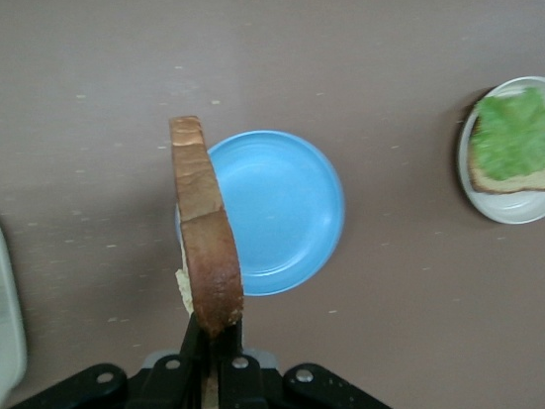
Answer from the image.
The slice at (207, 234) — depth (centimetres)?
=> I'd say 13.5 cm.
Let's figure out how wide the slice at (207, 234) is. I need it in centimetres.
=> About 1.8 cm, judging by the image.
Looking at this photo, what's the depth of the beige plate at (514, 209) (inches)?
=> It's 21.1 in away.
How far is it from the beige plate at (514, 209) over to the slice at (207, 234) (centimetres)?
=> About 56.7 cm.
